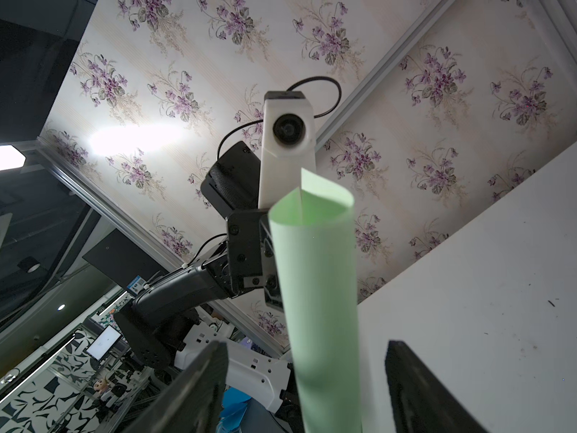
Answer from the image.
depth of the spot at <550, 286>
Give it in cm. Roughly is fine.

34 cm

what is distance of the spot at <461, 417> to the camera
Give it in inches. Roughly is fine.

2 in

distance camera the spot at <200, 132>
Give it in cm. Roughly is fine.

63 cm

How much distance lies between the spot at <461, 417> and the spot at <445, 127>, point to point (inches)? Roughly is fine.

25 in

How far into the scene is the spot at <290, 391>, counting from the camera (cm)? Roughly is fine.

42 cm

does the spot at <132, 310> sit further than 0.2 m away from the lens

yes

